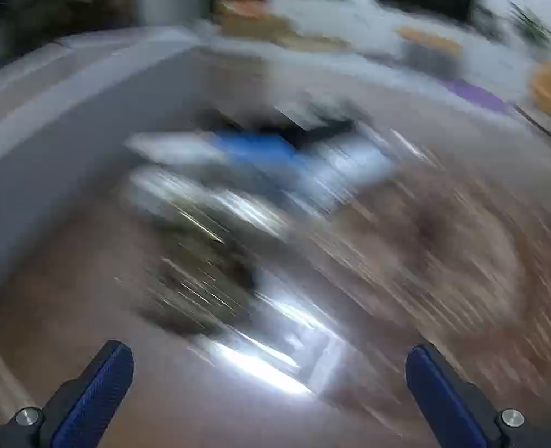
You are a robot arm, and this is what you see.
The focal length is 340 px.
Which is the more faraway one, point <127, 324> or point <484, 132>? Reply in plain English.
It would be point <484, 132>.

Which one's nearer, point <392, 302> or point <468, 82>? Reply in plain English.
Point <392, 302> is closest.

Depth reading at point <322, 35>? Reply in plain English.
Roughly 272.7 cm from the viewpoint.

